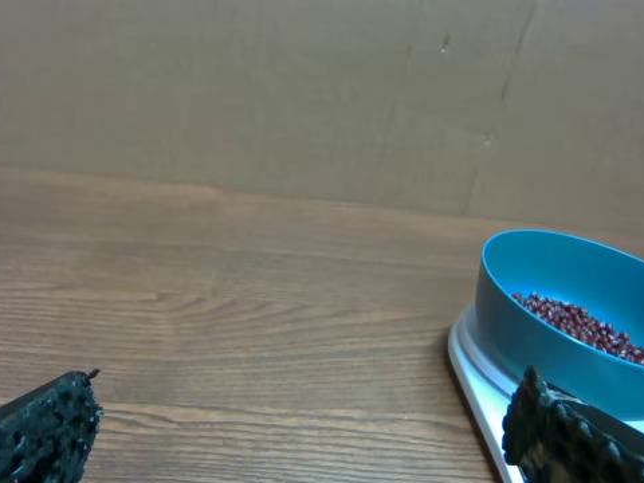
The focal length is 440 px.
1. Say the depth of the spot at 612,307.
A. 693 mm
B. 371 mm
B. 371 mm
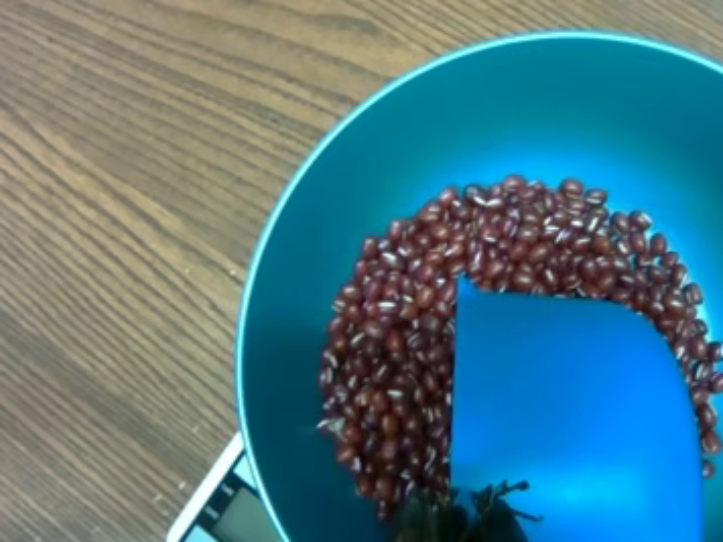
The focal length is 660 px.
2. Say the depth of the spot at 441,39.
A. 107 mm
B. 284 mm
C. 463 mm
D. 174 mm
B. 284 mm
